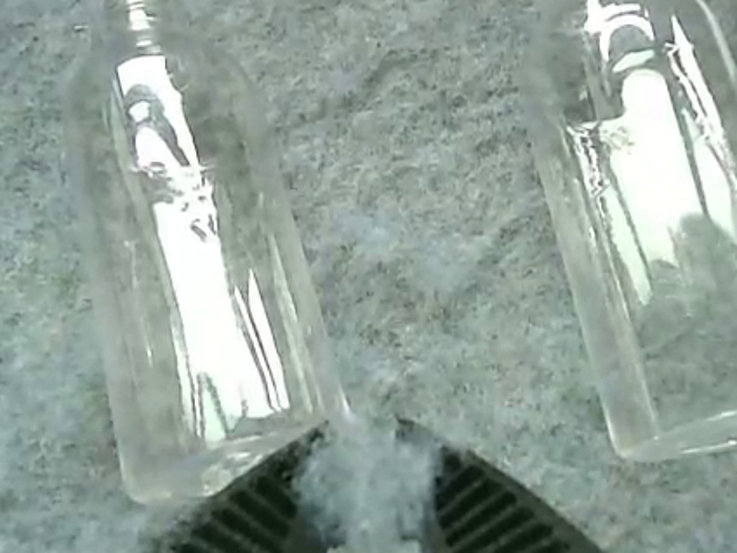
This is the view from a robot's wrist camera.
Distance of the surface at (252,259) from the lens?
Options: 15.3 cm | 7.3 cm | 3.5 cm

15.3 cm

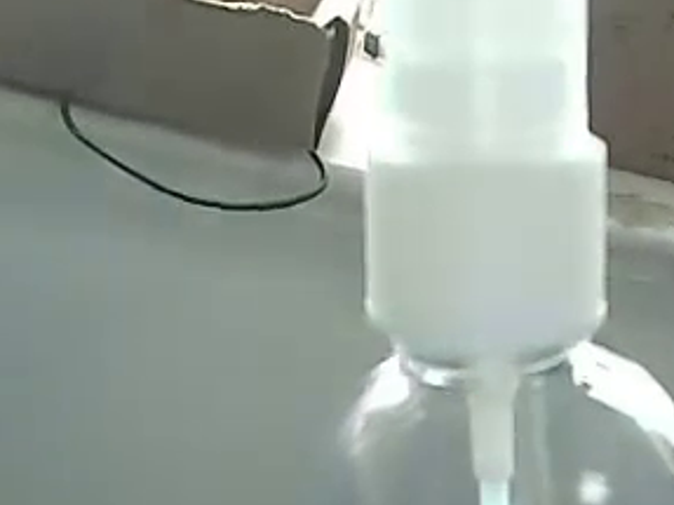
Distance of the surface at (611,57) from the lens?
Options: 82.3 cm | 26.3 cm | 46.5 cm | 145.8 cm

46.5 cm

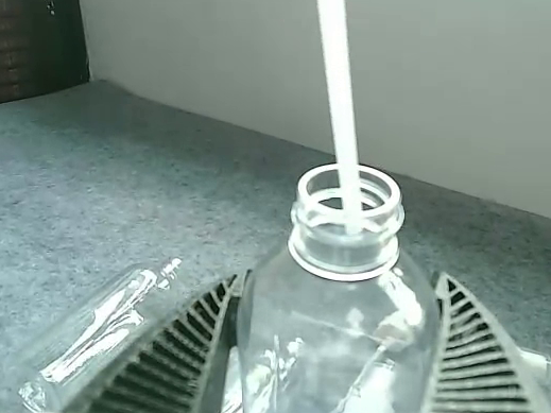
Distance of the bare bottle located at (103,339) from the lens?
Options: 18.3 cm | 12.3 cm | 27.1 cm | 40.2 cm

27.1 cm

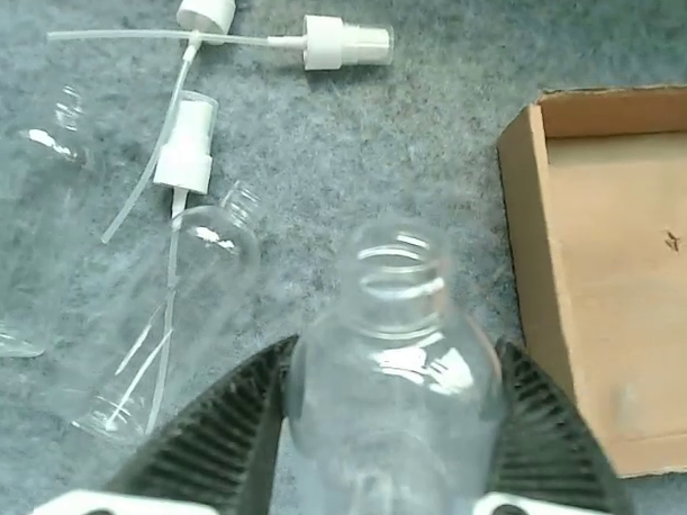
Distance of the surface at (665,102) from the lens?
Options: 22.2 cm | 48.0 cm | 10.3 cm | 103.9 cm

22.2 cm

